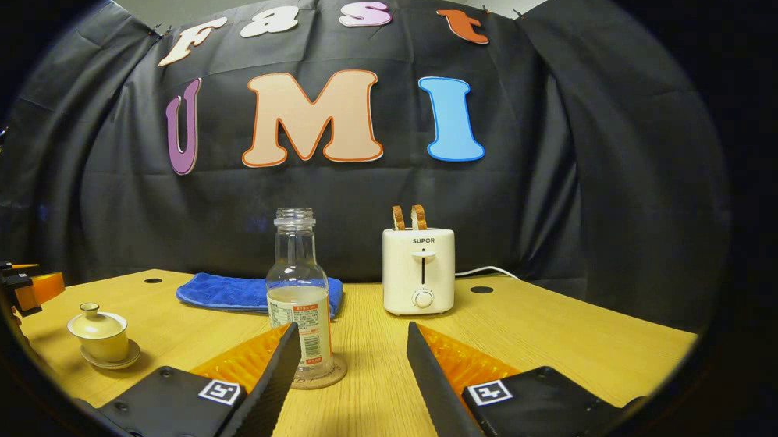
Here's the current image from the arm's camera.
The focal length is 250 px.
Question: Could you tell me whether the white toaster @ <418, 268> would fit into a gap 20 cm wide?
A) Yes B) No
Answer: A

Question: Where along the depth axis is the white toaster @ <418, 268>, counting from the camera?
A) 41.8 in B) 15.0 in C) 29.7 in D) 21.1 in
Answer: B

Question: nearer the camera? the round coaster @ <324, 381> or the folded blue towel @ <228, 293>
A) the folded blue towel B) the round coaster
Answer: B

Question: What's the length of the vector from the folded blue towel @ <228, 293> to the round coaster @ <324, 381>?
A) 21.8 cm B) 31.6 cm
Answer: B

